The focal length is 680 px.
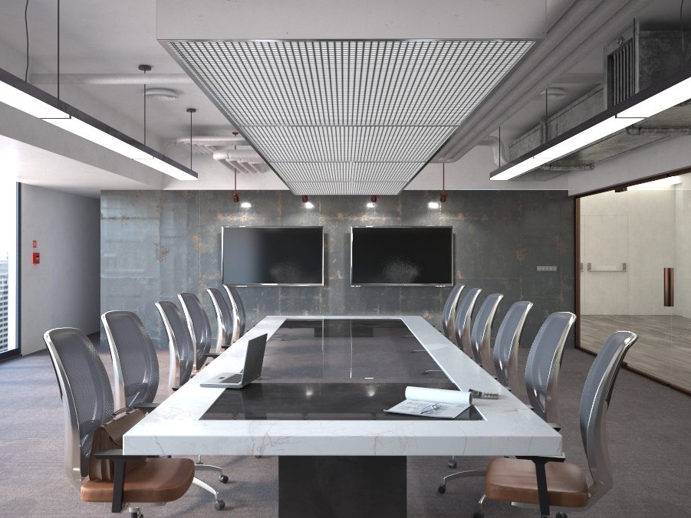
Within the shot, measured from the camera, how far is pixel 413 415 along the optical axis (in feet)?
10.9

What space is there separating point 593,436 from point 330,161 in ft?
10.8

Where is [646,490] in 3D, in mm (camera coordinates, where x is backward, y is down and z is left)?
(-4441, 1498, -1953)

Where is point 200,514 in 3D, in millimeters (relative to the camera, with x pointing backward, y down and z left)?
(-4011, 1502, 852)

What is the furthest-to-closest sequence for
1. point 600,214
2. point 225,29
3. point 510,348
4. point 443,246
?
point 443,246 → point 600,214 → point 510,348 → point 225,29

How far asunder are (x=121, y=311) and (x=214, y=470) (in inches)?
47.7

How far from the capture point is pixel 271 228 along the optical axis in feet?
35.3

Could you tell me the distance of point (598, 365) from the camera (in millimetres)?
3290

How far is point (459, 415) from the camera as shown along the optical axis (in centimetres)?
333

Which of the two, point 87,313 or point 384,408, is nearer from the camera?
point 384,408

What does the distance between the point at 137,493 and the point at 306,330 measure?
12.6 feet

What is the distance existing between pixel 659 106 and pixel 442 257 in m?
6.63

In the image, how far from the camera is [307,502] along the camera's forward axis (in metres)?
3.32

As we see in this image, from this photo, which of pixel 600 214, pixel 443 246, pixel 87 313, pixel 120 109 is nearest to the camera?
pixel 120 109

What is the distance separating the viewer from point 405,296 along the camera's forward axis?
1091 cm

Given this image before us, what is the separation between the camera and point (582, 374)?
28.2 ft

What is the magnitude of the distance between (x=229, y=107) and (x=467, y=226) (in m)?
7.74

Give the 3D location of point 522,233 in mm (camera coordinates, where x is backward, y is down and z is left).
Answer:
(-10903, -412, -2836)

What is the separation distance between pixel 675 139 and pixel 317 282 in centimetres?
552

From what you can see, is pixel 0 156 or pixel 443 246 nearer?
pixel 0 156

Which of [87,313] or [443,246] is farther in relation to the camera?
[87,313]

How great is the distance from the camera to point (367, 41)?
7.90 ft

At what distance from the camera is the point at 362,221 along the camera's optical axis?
1089 cm
